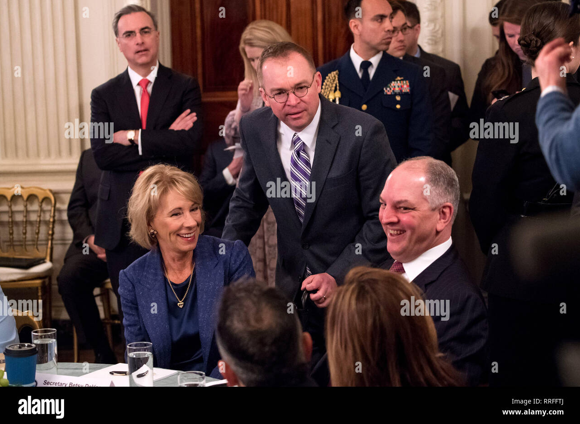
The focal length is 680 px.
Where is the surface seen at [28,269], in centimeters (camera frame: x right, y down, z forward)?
(-154, 34, 399)

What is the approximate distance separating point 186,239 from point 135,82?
4.62ft

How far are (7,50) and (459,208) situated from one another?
3.02 metres

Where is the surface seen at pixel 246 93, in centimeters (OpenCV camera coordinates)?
(-22, -60, 343)

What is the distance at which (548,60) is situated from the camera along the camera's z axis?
4.80 feet

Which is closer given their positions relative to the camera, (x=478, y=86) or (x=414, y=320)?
(x=414, y=320)

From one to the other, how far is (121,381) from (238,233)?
0.91 metres

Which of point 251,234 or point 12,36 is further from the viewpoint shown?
point 12,36

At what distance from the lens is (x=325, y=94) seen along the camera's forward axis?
337 centimetres

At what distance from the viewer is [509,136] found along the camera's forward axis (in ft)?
7.03

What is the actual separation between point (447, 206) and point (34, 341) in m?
1.26

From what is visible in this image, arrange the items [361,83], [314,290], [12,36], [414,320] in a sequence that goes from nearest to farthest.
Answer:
[414,320] < [314,290] < [361,83] < [12,36]

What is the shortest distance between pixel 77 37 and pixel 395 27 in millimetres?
2064

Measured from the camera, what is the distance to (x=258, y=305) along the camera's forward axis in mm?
1439

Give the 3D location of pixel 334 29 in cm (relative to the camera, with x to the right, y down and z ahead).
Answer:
(28, -116, 430)

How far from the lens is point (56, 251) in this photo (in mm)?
4397

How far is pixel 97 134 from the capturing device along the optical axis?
134 inches

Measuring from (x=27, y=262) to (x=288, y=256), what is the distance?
6.78ft

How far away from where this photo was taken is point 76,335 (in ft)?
12.8

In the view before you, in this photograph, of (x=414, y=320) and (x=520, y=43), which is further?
(x=520, y=43)

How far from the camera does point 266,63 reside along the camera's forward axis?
236 cm

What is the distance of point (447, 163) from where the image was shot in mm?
3637

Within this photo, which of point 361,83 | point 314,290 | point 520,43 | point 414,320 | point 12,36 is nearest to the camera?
point 414,320
